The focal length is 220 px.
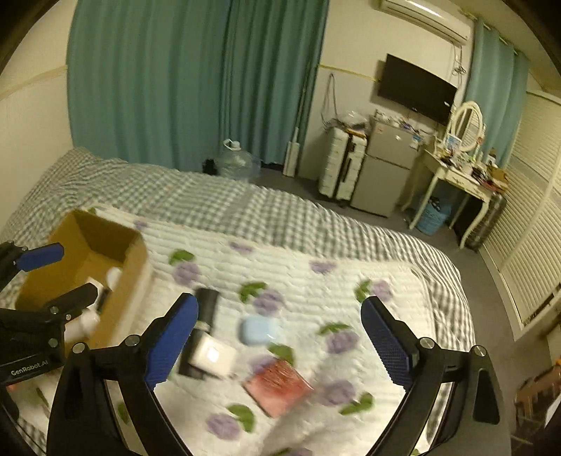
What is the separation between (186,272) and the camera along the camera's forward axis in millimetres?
340

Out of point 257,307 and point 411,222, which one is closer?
point 257,307

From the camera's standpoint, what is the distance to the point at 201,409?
0.679 ft

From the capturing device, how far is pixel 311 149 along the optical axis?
6.572 ft

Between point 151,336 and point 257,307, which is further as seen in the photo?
point 257,307

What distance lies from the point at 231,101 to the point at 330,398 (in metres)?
2.35

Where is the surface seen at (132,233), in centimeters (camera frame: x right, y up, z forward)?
(-21.9, 0.3, 26.8)

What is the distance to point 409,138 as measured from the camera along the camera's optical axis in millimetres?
1351

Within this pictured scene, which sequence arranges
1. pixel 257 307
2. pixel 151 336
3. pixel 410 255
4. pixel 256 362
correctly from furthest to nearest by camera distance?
pixel 410 255 > pixel 257 307 > pixel 256 362 > pixel 151 336

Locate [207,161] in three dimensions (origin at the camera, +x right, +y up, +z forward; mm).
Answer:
(-719, 725, 1955)

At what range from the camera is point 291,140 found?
2.04 meters

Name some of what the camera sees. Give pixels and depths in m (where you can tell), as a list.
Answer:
- open cardboard box (133, 253): 0.251 m
- white bottle (114, 275)
- pale blue case (257, 330): 0.296 m
- small fridge (385, 175): 1.586 m
- grey checked bedspread (210, 200): 0.454 m
- black cylinder (207, 301): 0.316 m

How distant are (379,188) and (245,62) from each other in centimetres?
173.9

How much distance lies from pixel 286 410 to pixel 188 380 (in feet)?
0.47

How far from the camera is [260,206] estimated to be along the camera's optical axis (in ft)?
1.55

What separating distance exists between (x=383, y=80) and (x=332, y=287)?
1.90 m

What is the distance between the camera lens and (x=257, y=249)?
14.44 inches

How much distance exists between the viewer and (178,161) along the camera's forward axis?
5.163 feet
